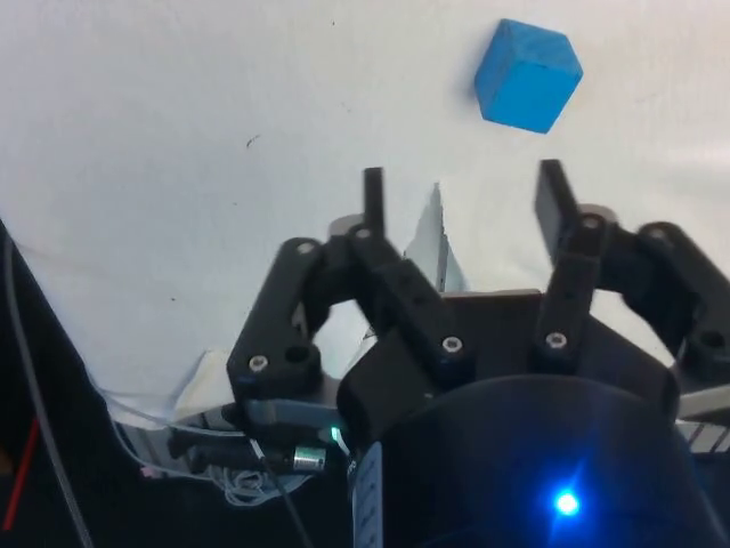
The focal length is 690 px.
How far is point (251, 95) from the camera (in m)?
0.508
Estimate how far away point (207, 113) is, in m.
0.519
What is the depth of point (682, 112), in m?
0.534
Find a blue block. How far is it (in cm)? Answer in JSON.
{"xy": [528, 74], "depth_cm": 44.6}
